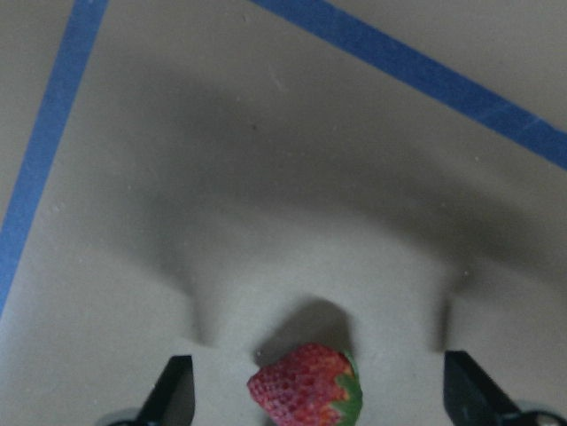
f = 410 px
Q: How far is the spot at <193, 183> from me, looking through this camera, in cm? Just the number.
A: 14.1
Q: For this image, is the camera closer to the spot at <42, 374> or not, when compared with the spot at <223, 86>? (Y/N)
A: N
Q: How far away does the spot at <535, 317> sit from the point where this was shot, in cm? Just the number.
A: 14.7
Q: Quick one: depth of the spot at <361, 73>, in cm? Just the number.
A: 12.9
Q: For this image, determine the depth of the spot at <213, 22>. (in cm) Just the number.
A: 12.8
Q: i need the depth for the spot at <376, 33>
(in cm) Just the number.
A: 12.6
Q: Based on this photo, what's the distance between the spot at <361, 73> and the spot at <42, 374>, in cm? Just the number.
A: 16.6
